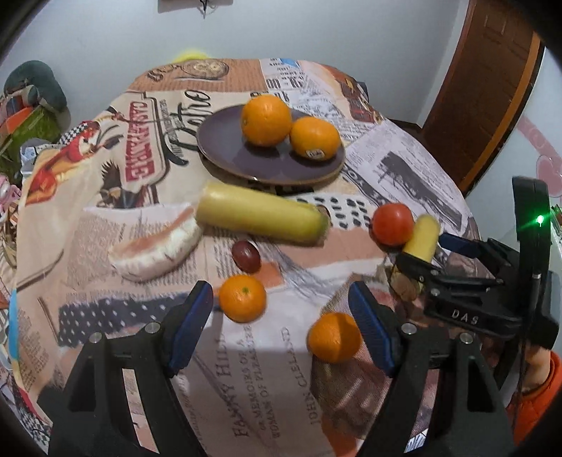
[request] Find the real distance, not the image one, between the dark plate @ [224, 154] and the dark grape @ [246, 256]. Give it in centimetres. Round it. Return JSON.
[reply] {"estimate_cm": 13}
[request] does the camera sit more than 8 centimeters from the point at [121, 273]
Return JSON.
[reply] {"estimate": true}
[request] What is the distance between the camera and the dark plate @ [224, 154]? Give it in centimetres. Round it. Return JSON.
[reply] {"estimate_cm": 23}
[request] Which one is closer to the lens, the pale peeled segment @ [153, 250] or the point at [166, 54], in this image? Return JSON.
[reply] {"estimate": "pale peeled segment @ [153, 250]"}
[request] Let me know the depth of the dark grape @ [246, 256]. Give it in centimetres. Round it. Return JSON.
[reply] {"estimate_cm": 17}
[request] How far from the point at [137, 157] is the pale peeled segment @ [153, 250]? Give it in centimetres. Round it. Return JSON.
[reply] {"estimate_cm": 15}
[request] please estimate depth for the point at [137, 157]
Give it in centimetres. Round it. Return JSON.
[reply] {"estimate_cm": 22}
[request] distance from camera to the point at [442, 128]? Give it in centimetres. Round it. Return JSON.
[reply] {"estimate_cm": 147}
